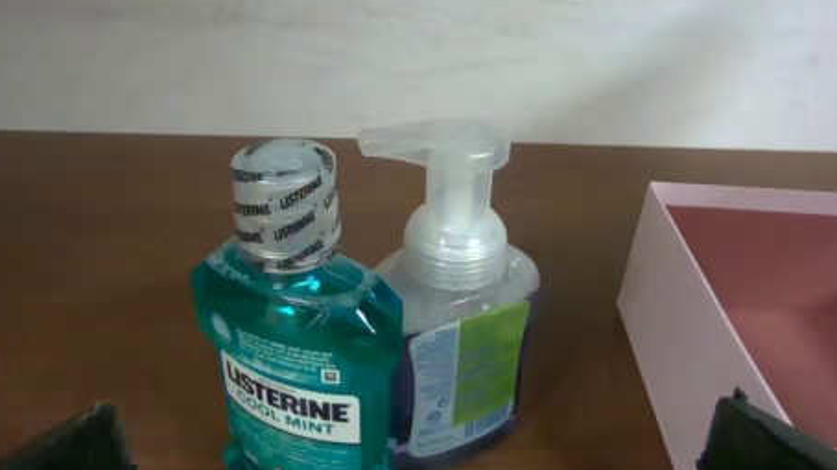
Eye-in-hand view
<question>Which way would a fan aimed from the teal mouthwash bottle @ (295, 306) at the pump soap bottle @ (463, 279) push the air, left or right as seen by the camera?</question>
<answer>Right</answer>
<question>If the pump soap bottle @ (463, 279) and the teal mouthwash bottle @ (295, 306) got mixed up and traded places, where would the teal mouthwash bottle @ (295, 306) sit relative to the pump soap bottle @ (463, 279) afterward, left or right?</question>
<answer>Right</answer>
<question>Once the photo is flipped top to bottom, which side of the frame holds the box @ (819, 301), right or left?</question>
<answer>Right</answer>
